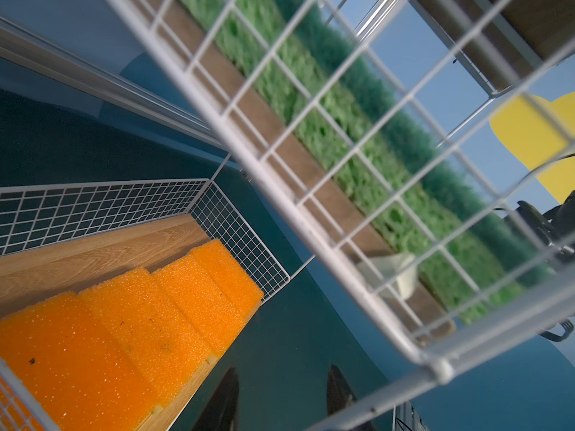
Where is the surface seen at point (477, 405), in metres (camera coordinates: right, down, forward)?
(0.435, 0.407, 0.537)

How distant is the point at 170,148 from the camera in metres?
0.47

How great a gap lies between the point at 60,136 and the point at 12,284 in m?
0.20

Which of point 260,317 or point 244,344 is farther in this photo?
point 260,317

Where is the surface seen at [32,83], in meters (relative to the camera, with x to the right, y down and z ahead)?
(-0.319, -0.154, 0.304)

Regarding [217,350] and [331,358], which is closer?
[217,350]

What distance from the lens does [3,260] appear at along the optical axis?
187mm

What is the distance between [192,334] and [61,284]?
121 mm

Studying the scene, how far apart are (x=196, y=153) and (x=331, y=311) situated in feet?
1.49

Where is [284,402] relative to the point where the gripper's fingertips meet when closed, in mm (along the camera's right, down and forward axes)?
(-2, 174, 212)

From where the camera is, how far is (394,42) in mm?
627

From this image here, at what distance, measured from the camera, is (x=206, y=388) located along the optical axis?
246mm

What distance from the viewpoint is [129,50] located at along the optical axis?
1.131 ft

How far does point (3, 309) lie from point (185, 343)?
13.4cm

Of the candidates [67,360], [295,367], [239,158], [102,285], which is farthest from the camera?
[295,367]

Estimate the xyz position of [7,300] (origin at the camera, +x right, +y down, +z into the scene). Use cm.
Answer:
(-21.0, 6.0, 17.5)

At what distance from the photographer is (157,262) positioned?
0.958 feet

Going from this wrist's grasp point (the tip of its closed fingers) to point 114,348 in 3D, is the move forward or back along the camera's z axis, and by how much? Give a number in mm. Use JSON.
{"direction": "forward", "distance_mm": 92}

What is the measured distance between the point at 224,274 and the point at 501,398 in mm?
665

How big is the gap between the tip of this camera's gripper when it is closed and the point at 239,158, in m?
0.07

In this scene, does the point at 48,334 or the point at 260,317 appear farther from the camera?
the point at 260,317

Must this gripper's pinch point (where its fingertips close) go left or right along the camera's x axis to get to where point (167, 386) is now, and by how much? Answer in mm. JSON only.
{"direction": "left", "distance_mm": 99}

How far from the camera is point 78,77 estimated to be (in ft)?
0.98

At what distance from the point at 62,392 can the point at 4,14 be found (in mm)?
349

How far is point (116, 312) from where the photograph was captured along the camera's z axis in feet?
0.67

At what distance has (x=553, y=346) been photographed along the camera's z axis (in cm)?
49.6

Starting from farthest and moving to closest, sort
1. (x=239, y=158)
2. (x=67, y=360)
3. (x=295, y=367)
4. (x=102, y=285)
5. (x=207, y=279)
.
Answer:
(x=295, y=367)
(x=207, y=279)
(x=102, y=285)
(x=67, y=360)
(x=239, y=158)
